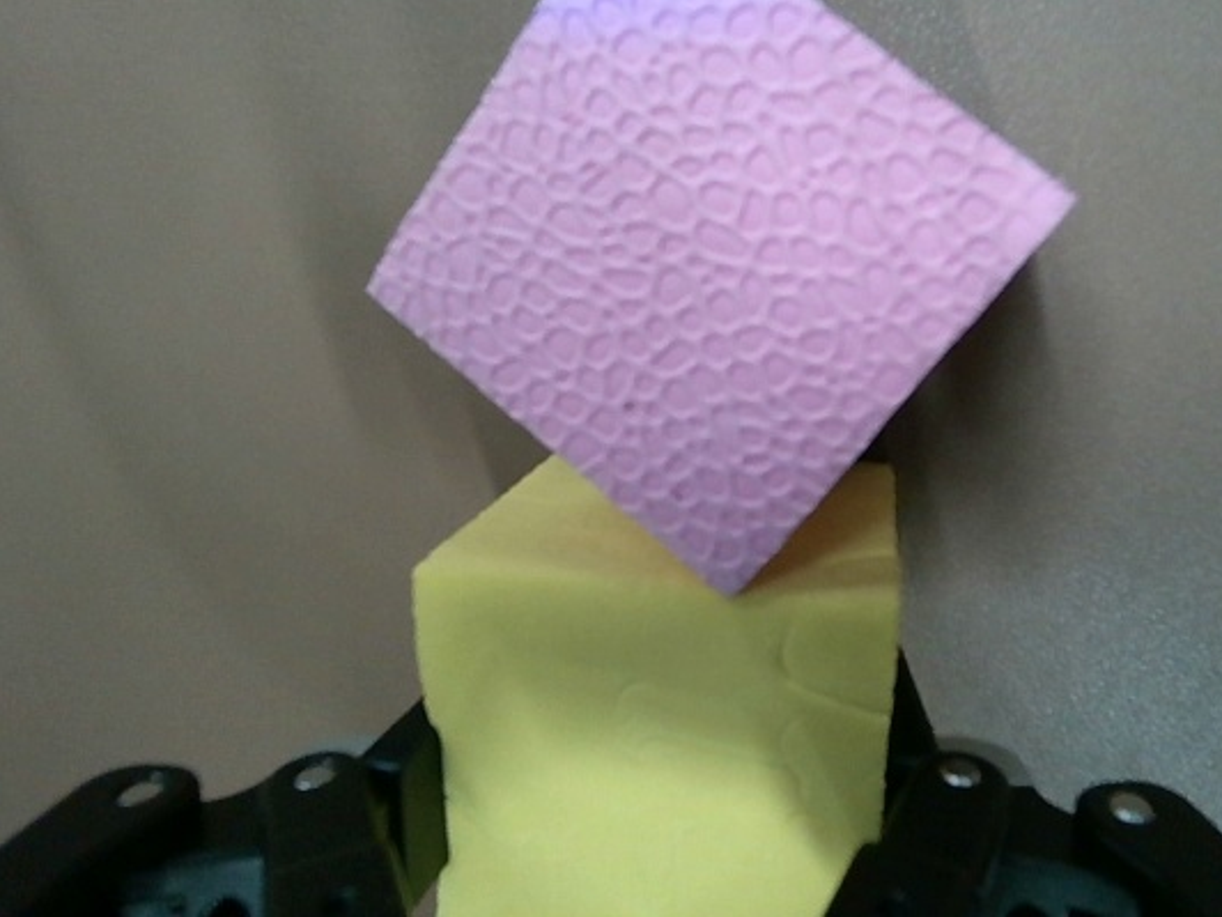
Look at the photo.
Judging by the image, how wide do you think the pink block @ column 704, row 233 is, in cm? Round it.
6
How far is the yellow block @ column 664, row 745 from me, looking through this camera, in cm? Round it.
12
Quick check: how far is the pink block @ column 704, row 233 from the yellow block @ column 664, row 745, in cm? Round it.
7
